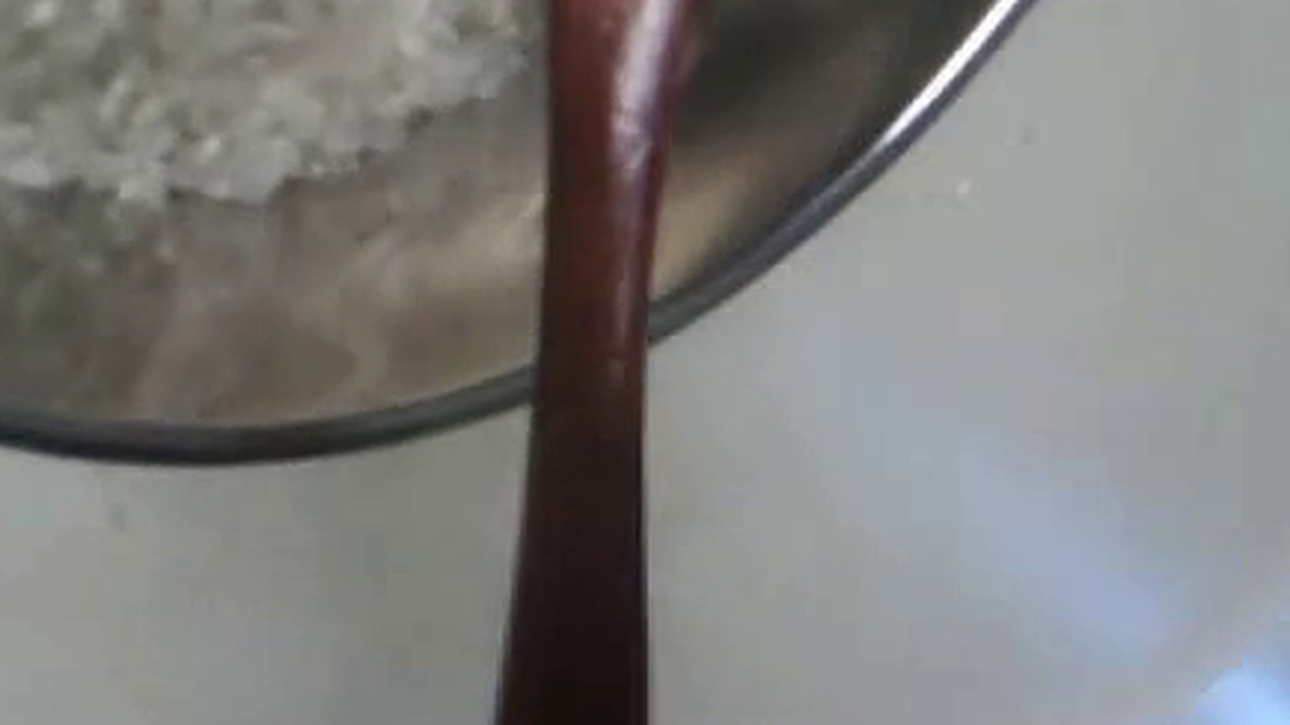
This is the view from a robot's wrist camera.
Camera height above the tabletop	5.8 in
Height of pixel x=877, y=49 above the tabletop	2.3 in
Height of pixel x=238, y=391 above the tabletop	2.4 in
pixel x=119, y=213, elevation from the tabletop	1.6 in
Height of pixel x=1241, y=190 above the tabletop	0.0 in
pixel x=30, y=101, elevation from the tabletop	1.7 in
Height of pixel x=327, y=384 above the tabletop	2.4 in
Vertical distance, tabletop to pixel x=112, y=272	1.8 in
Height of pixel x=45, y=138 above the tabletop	1.6 in
